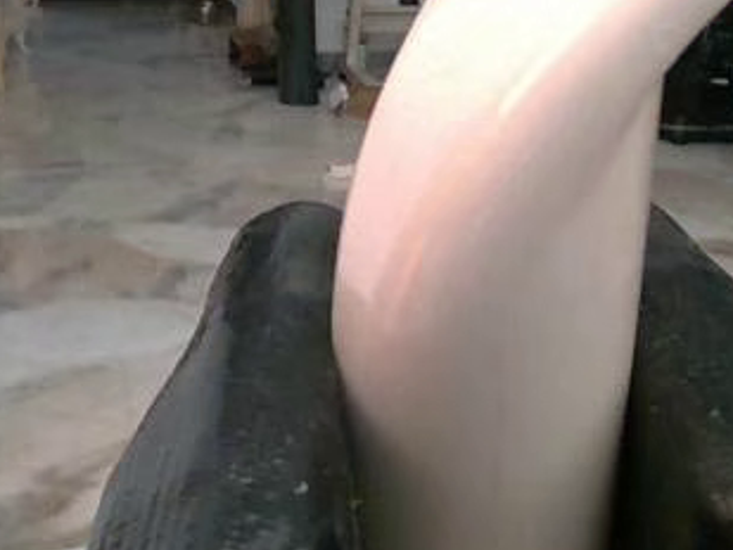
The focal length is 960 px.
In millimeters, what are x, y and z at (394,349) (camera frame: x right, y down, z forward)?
(2, 5, 61)

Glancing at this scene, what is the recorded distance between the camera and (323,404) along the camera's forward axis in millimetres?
63

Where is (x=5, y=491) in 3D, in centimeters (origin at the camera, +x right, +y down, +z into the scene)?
(-47.7, 28.7, 122.7)

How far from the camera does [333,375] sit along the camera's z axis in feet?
0.215

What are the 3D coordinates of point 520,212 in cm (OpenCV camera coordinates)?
(0.9, -0.4, 5.6)

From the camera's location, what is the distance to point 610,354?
0.063m

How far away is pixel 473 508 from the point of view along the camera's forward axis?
65mm

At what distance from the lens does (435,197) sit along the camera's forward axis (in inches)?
2.29

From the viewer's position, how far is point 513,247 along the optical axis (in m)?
0.057

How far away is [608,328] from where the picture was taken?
0.202 feet

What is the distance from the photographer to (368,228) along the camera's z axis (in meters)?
0.063

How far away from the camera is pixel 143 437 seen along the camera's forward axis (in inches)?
2.56
